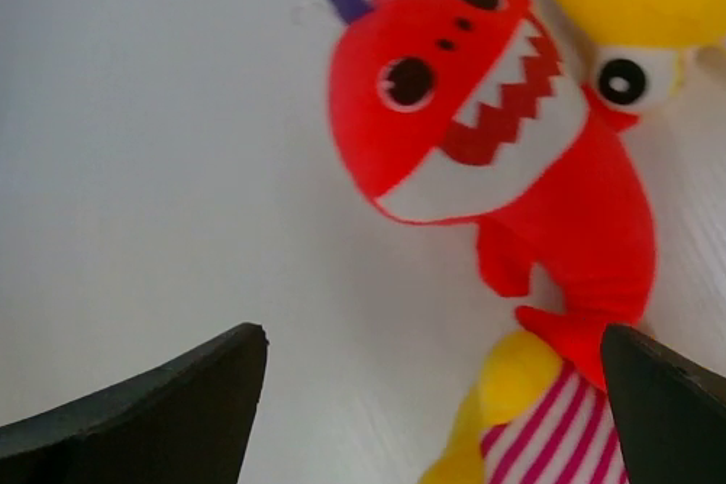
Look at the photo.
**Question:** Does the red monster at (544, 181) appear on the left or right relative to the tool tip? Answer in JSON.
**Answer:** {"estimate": "right"}

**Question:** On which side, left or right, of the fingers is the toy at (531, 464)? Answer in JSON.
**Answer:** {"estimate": "right"}

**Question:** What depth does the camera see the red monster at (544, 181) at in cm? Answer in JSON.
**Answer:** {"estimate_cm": 24}

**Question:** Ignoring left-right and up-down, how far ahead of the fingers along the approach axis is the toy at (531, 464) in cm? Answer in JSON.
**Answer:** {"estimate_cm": 1}

